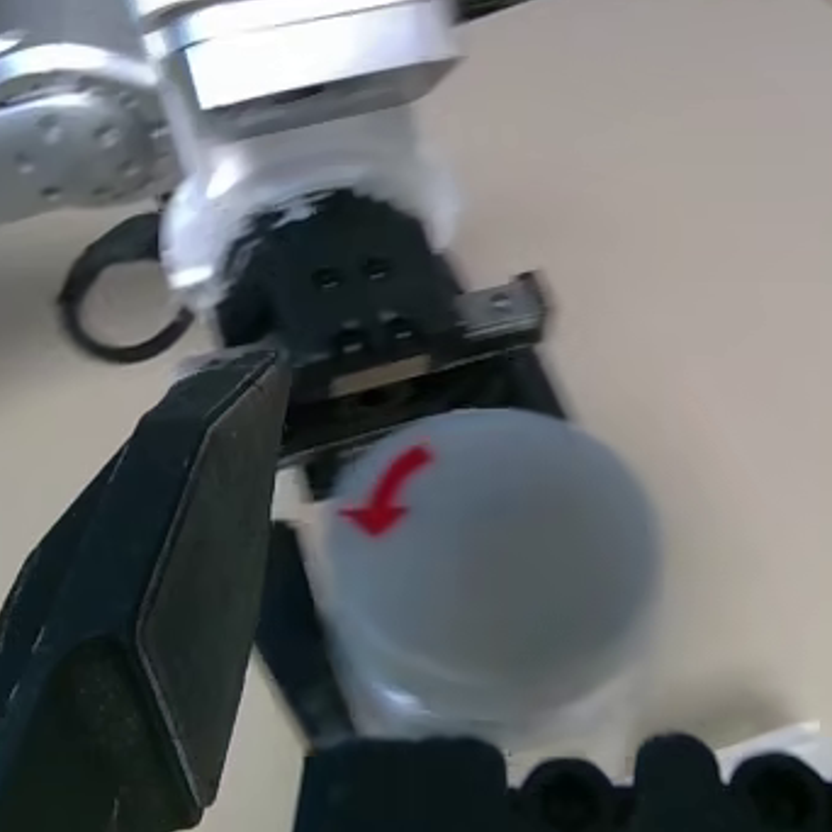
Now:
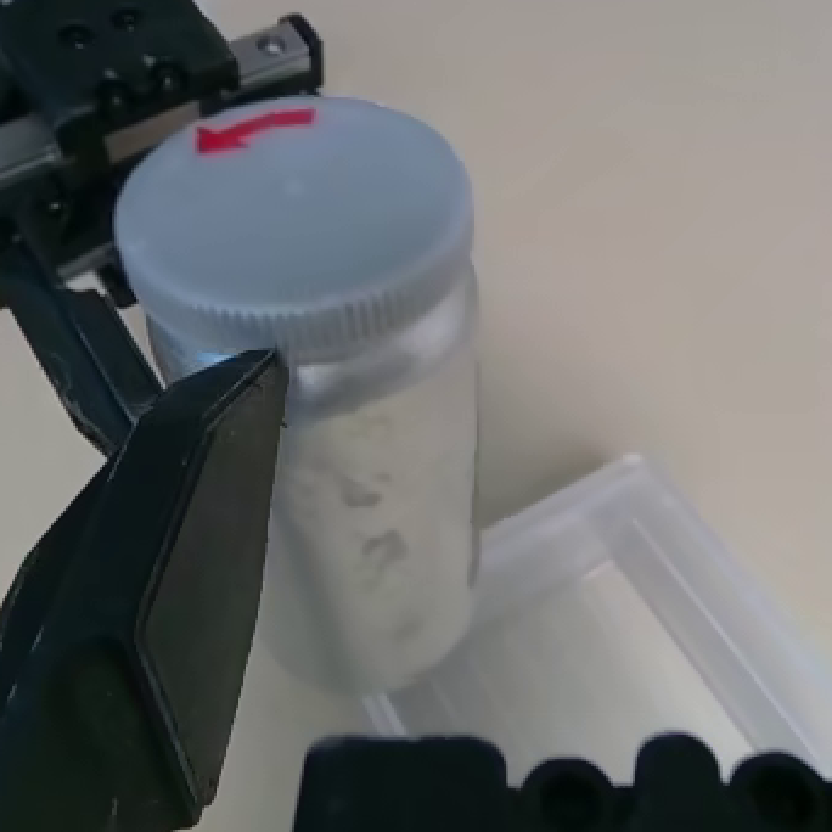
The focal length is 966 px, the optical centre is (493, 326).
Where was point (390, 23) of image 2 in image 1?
[612, 209]
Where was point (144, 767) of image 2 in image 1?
on the gripper
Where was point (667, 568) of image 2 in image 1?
out of view
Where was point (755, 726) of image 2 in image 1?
out of view
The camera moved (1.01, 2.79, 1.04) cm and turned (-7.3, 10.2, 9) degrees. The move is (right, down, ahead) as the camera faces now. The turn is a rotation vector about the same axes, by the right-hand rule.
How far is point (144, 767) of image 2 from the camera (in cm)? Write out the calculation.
In image 1: it moves with the camera, so can't triangulate
Estimated depth ≈ 8.2 cm
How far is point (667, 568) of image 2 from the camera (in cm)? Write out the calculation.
In image 1: out of view, so can't triangulate
Estimated depth ≈ 29.5 cm
